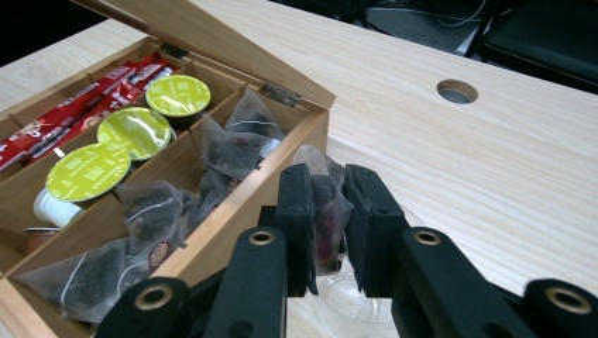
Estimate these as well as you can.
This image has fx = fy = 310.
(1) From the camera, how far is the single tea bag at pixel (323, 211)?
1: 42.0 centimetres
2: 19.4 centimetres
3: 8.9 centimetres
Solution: 3
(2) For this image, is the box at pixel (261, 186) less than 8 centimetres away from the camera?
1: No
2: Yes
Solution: 1
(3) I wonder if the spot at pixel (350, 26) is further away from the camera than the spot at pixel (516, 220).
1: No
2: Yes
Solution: 2
